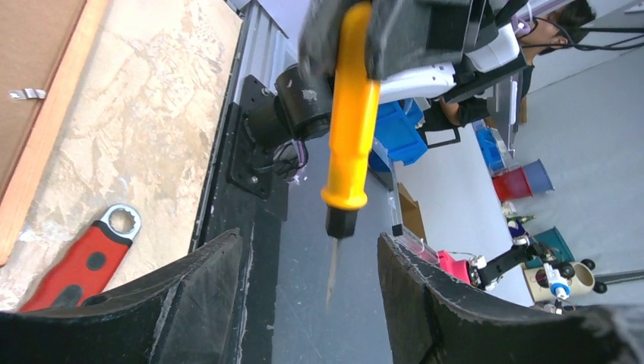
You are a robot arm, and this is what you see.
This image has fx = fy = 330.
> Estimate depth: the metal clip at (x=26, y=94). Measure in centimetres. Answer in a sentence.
Measured from the camera, the metal clip at (x=26, y=94) is 24.3 centimetres away.
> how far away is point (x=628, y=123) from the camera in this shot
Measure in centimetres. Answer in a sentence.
In this image, the depth of point (x=628, y=123) is roughly 231.8 centimetres.
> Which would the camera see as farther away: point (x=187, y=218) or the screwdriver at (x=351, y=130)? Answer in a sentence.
Comparing the screwdriver at (x=351, y=130) and point (x=187, y=218), the more distant object is point (x=187, y=218).
